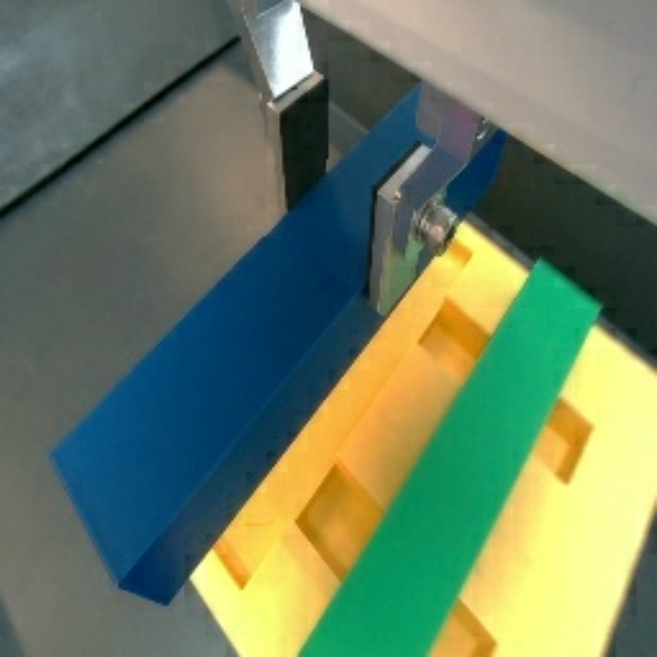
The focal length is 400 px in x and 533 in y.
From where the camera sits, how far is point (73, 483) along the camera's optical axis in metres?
0.12

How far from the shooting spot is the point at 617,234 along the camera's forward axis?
0.871 ft

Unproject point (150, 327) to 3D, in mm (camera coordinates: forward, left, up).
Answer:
(302, 129, 1)

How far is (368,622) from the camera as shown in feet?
0.51

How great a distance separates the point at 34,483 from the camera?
0.26 metres

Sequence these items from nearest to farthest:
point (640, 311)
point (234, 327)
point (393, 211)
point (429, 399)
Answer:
point (393, 211) → point (234, 327) → point (429, 399) → point (640, 311)

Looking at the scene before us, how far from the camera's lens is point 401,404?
8.61 inches

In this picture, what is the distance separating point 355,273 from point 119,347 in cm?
22.2

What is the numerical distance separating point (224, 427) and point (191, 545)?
3.0 cm

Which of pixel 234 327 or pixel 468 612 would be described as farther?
pixel 468 612

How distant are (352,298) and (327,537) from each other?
4.68 inches

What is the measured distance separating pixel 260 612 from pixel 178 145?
0.32 meters

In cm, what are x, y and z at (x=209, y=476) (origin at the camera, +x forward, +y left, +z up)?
(11.6, 3.2, -3.2)

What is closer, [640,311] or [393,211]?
[393,211]

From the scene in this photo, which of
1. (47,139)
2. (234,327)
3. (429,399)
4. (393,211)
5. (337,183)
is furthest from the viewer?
(47,139)

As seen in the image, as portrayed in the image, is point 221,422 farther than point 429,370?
No

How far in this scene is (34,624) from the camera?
0.23 meters

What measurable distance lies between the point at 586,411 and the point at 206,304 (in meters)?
0.20

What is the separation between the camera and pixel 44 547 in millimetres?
242

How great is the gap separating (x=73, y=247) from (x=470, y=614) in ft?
1.14

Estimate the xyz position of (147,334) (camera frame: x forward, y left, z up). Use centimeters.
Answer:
(29.9, 13.0, -0.4)

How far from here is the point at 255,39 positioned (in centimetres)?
12.4

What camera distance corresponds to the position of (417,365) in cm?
22.8
